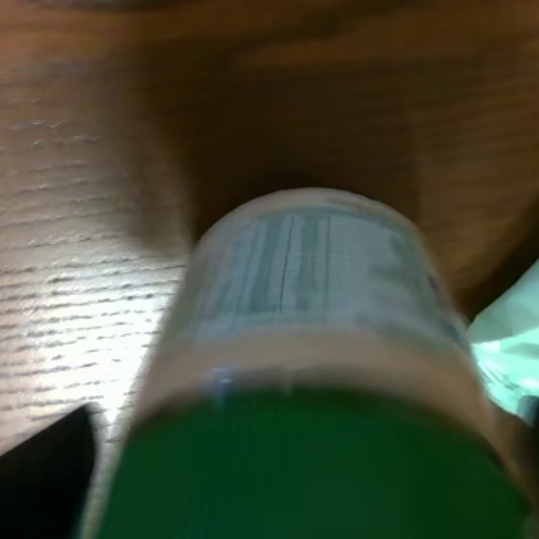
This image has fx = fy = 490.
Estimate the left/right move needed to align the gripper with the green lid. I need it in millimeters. 4 mm to the left.
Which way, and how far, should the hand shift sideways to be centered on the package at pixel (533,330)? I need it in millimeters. 64 mm to the right.
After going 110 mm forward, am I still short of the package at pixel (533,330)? No.
